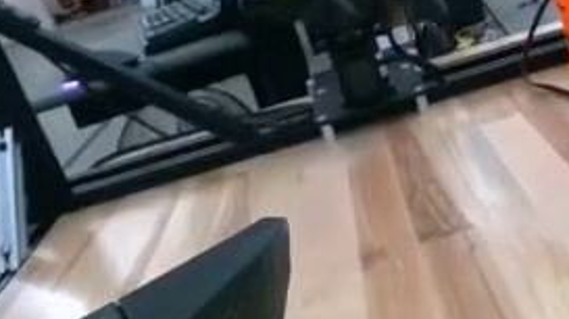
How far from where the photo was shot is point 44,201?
78.9cm

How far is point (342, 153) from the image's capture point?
2.245ft

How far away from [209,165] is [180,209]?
9.7 centimetres

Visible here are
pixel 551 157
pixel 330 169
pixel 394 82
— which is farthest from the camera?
pixel 394 82

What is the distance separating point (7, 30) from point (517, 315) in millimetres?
579

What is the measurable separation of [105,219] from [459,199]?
375mm

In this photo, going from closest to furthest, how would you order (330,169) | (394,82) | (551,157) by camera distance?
(551,157) < (330,169) < (394,82)

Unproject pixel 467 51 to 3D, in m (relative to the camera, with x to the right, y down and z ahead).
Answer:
(0.221, -0.131, 0.796)

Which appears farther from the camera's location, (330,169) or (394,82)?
(394,82)

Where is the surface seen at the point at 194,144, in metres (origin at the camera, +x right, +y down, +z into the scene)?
(-0.094, -0.017, 0.792)

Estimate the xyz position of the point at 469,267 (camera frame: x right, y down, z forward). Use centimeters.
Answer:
(11.9, 7.0, 42.6)

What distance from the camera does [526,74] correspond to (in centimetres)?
71.2

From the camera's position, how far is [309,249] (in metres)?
0.524

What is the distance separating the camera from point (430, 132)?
65.6cm

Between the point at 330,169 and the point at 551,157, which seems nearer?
the point at 551,157

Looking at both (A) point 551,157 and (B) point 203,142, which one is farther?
(B) point 203,142

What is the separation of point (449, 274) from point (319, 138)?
0.335 m

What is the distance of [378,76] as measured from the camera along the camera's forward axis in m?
0.735

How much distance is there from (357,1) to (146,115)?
0.456 m

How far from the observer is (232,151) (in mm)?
762

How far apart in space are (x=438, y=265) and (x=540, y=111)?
0.825 feet

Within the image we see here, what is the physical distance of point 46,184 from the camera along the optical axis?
0.787 m

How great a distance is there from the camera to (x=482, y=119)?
64.2 cm
